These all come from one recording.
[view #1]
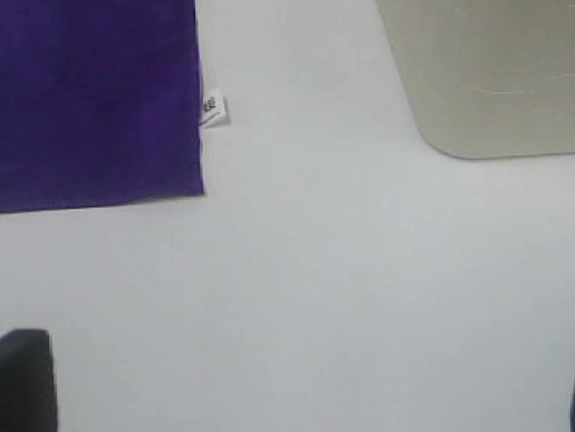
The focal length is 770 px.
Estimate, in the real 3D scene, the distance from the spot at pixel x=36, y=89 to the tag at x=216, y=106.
10.7 centimetres
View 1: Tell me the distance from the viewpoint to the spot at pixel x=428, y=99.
43.9 centimetres
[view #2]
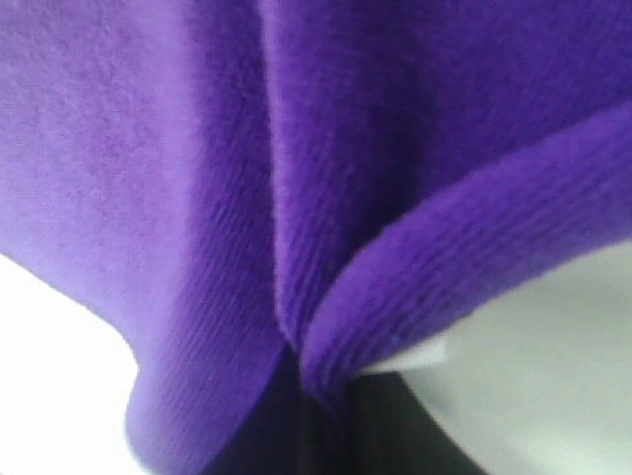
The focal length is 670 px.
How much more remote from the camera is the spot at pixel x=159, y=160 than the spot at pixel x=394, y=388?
4.8 centimetres
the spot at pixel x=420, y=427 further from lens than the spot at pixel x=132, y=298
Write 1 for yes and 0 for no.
0
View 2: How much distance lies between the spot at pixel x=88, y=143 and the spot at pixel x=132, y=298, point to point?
3.7 centimetres
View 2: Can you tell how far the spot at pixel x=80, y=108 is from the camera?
15.1 centimetres
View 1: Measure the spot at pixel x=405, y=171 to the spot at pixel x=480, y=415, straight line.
15.3 centimetres
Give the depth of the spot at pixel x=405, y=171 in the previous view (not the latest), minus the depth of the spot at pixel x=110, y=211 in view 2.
30.3 centimetres
